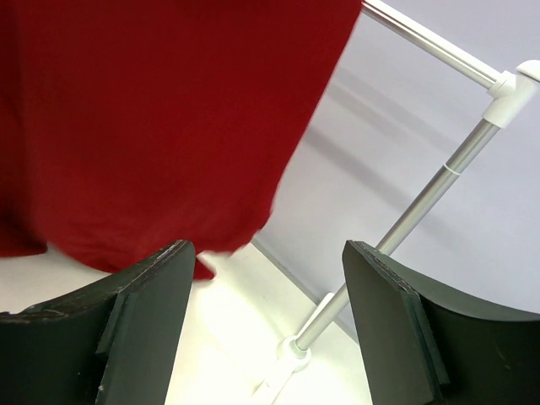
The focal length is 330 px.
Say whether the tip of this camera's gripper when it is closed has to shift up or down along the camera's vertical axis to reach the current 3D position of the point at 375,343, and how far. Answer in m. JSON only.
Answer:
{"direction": "down", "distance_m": 0.024}

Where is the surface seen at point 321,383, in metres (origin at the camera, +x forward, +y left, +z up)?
(0.598, -0.098, -0.331)

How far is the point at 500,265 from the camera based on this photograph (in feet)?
1.803

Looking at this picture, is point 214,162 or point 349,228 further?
point 349,228

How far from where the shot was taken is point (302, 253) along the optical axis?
0.758m

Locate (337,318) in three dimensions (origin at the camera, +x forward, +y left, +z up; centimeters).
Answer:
(73.8, -15.8, -26.1)

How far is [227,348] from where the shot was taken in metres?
0.568

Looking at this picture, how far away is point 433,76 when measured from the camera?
0.523 meters

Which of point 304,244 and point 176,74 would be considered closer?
point 176,74

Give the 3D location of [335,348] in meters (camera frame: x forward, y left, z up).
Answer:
(0.671, -0.139, -0.298)

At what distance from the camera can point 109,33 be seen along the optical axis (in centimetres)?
26.7

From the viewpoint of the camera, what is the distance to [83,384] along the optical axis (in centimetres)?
6.7

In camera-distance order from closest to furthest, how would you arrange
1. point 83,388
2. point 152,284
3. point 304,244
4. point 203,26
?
point 83,388 < point 152,284 < point 203,26 < point 304,244

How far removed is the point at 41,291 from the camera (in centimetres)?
50.2

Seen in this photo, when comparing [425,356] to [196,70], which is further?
[196,70]

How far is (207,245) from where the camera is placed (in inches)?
18.76

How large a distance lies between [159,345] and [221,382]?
483mm

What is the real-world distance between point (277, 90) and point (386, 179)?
364mm

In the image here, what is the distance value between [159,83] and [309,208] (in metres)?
0.472

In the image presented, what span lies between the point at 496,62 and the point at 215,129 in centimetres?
42.4

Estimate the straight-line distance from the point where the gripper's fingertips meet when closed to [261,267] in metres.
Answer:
0.607

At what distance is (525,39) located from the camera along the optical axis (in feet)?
1.475

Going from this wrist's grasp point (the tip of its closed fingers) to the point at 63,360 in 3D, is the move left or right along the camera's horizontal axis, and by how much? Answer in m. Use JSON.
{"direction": "left", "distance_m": 0.037}

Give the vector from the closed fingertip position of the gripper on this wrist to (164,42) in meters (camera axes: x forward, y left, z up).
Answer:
(0.129, 0.086, 0.154)

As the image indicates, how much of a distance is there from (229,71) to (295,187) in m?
0.436

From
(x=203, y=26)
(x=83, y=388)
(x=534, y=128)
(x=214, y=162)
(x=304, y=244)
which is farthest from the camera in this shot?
(x=304, y=244)

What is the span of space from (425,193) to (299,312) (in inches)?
16.04
